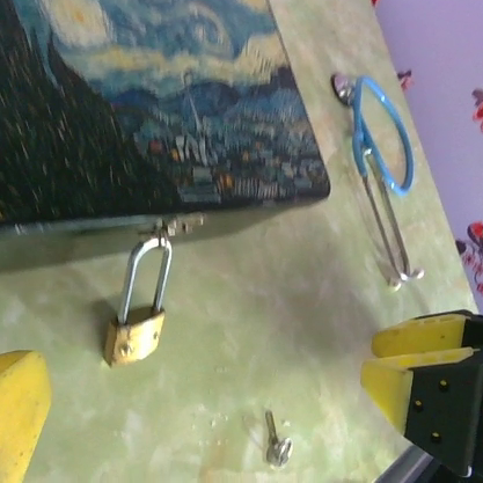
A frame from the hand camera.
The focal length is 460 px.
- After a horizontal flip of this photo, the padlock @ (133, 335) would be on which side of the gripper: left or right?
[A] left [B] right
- B
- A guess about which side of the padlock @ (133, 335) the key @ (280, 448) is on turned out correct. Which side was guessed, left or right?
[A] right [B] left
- A
